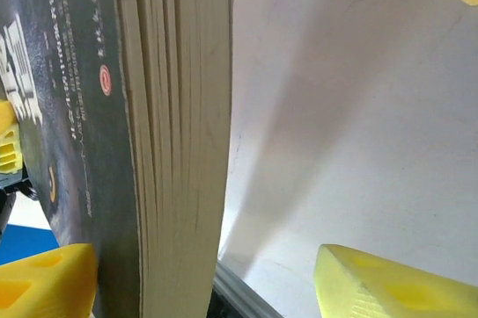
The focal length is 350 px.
- Suppose the left side of the image were blacked out. Would the part of the top dark cover located at x=41, y=41 be hidden?
- Yes.
- If someone blew on the book located at x=145, y=58 from the side facing away from the middle of the photo, which way would it drift in the image, left or right?
- Right.
